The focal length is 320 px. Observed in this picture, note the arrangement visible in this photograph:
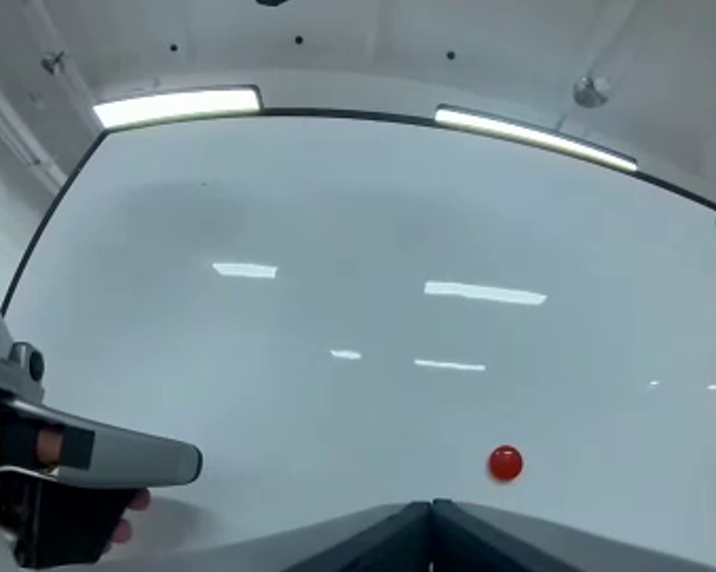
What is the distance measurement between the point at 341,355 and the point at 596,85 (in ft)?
5.629

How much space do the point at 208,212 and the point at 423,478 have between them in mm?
370

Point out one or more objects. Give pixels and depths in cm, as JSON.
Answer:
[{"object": "red magnet", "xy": [505, 463], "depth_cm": 22.1}]

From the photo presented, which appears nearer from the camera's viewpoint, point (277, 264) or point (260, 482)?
point (260, 482)

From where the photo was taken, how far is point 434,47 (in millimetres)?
1940

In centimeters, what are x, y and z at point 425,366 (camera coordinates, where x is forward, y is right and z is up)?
(27.1, 5.9, -7.1)

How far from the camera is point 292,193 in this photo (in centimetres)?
38.4

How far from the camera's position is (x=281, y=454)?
0.246 meters

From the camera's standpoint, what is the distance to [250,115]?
47.5 cm

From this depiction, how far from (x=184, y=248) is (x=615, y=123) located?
2906mm

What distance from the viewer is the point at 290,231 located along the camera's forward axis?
356 mm

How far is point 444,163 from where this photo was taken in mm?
395

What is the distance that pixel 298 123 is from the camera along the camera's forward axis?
0.452 m

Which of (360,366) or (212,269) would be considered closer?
(360,366)

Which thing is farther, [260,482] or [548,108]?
[548,108]

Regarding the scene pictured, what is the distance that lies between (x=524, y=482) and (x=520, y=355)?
11.7 cm

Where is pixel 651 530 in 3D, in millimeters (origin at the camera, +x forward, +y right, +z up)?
(163, 268, -227)

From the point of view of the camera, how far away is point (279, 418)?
261 mm
